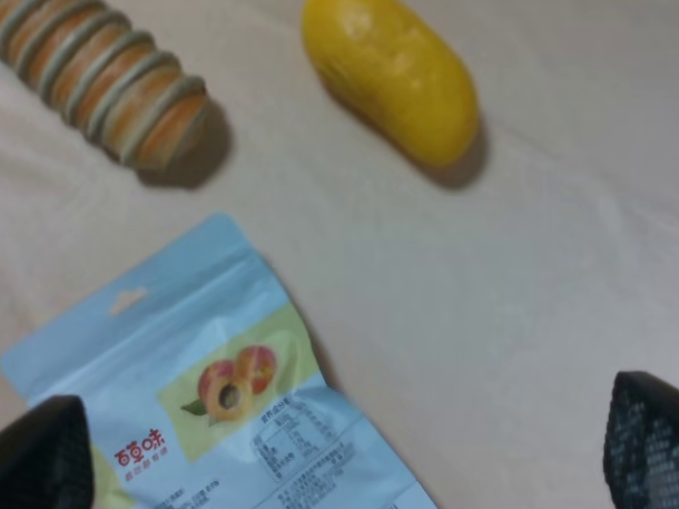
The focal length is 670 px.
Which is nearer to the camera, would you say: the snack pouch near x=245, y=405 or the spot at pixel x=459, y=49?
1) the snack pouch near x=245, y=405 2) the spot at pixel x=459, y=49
1)
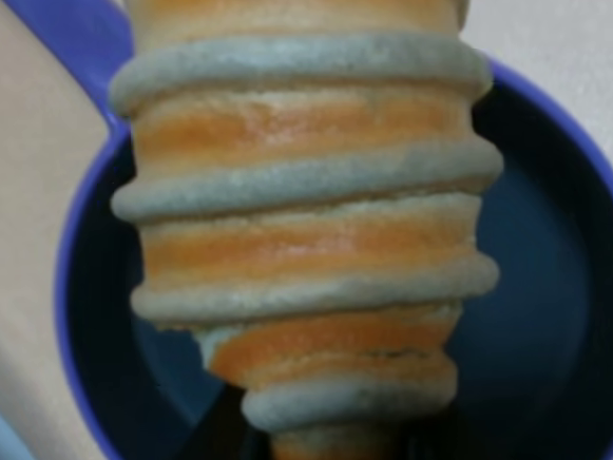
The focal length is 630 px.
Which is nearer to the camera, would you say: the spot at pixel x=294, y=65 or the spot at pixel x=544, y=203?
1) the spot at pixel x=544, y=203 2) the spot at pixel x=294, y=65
2)
